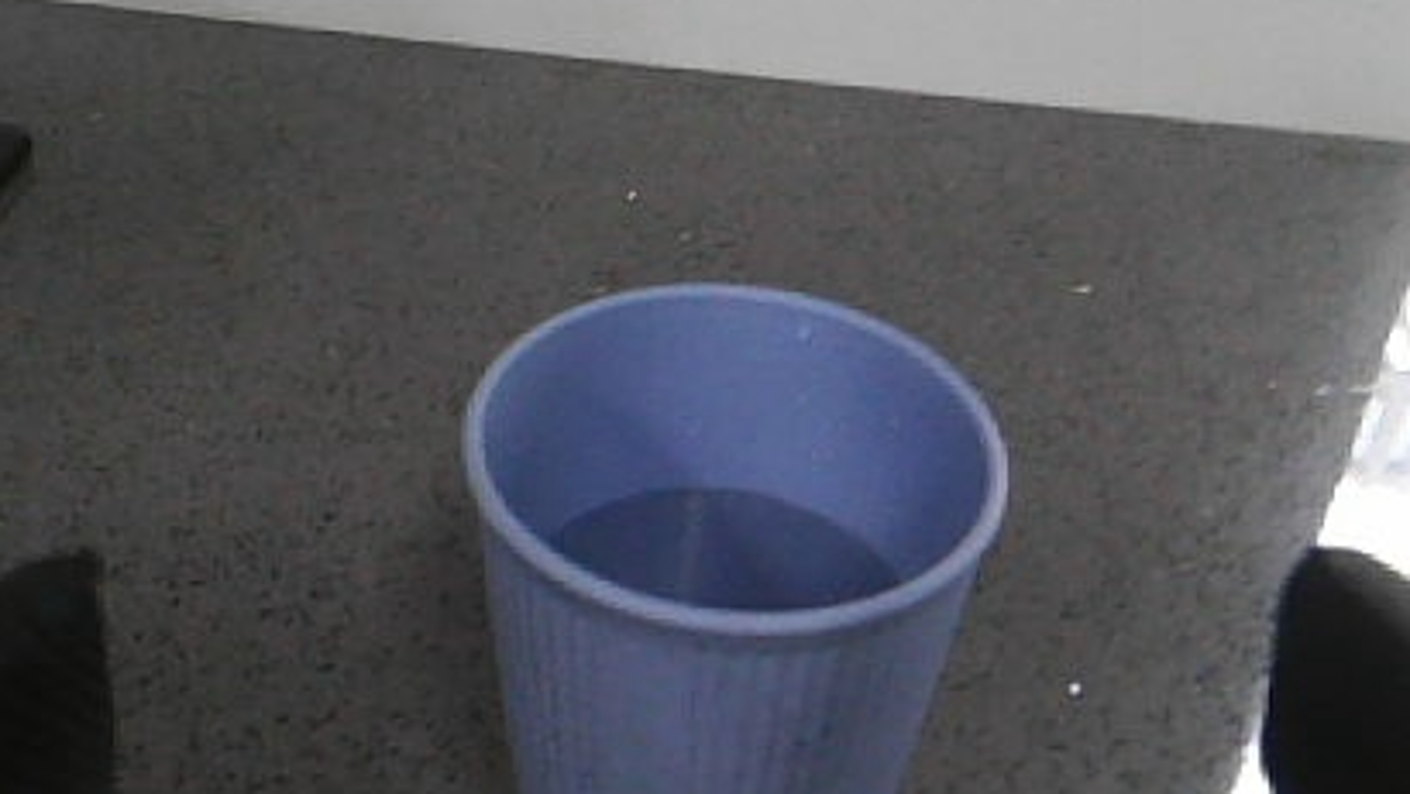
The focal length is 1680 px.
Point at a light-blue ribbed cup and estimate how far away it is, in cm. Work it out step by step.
Location: (713, 751)
Edge pixels: (503, 682), (962, 610)
Size in pixels = sqrt((962 - 503)**2 + (682 - 610)**2) = 465 px
True size ~ 7.2 cm
Depth = focal length * true size / size in pixels = 1680 * 7.2 / 465 = 26.0 cm
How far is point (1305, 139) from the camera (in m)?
0.59
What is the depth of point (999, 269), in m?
0.51
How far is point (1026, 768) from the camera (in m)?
0.35
